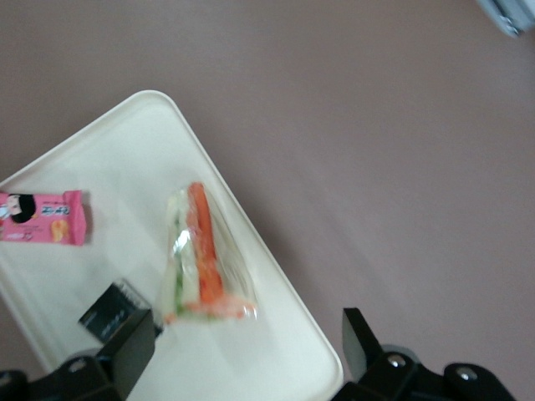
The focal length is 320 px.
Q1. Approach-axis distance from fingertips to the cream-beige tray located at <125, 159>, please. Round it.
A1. About 21 cm.

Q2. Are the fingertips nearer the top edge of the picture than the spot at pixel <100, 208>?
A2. No.

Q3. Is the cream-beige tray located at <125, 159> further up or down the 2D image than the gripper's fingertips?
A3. Up.

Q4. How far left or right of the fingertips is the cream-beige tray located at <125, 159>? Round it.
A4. 15 cm to the left.

